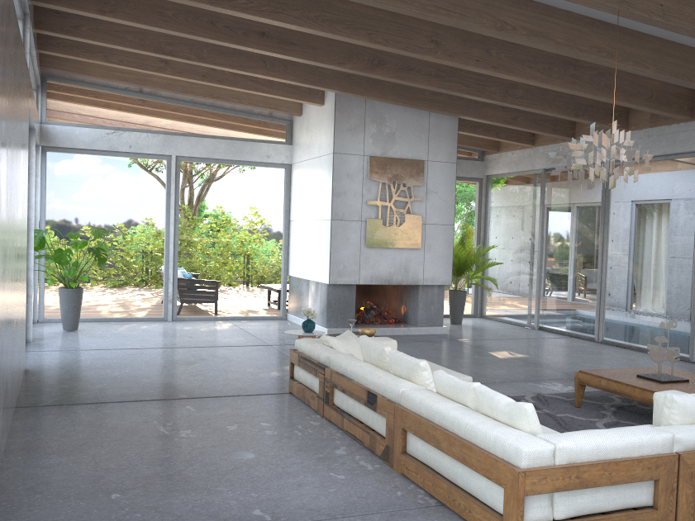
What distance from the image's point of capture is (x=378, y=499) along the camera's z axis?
4.13m

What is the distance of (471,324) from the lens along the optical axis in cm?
1280

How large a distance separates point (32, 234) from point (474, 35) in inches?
233

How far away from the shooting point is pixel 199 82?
34.5 feet

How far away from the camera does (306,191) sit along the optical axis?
466 inches

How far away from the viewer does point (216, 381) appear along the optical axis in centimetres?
726

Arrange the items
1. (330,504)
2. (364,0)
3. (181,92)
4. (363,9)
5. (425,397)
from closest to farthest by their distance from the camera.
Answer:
(330,504) → (425,397) → (364,0) → (363,9) → (181,92)

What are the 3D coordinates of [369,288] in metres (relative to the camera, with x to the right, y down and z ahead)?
(0.41, 0.51, 13.23)

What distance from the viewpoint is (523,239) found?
1283 cm

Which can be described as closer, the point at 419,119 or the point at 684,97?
the point at 684,97

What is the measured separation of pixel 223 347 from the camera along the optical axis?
946cm

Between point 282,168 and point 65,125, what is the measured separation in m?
3.46

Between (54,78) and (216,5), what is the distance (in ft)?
17.3

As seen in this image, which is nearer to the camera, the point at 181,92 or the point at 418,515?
the point at 418,515

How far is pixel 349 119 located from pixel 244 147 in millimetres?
2366

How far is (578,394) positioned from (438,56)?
384 cm

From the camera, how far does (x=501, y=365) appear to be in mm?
8711

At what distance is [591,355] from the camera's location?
31.8 feet

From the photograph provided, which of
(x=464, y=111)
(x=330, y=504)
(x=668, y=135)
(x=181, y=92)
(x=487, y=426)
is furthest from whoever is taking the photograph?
(x=181, y=92)

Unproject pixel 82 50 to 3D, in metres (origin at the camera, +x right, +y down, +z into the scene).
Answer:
(-3.50, -2.77, 9.85)

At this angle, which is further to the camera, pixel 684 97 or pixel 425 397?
pixel 684 97

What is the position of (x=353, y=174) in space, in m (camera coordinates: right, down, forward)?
(0.09, -1.26, 10.79)

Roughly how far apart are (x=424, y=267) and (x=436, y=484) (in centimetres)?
728
